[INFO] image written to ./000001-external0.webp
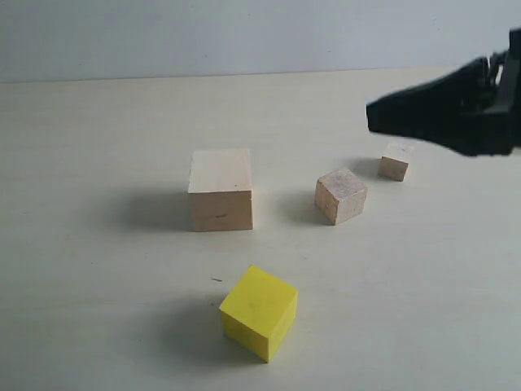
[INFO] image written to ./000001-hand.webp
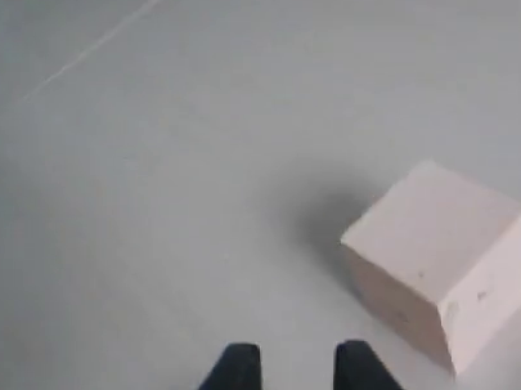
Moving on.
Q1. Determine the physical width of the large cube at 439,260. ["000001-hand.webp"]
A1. 11.4 cm

